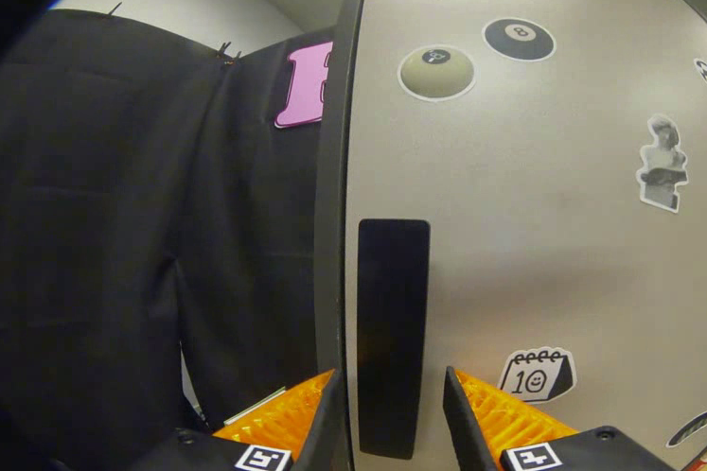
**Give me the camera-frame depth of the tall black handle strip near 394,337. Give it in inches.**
about 5.8 in

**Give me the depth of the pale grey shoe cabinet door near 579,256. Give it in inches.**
about 5.2 in

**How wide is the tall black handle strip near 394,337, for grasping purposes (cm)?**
about 3.4 cm

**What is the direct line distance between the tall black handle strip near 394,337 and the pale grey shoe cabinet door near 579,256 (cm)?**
about 10.1 cm

